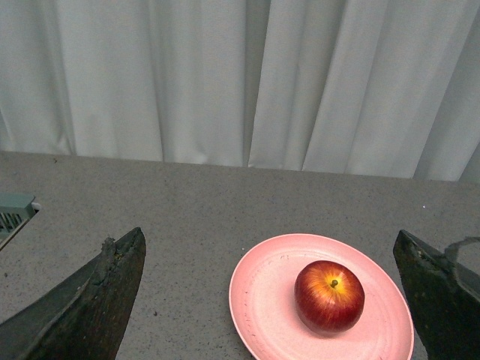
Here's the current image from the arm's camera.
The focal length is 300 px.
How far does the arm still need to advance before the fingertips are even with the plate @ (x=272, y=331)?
~14.3 cm.
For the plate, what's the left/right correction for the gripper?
Right by 3.0 cm.
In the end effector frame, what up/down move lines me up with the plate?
Down by 26.7 cm.
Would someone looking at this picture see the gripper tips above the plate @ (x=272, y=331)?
Yes.
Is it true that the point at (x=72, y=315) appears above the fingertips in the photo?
No.
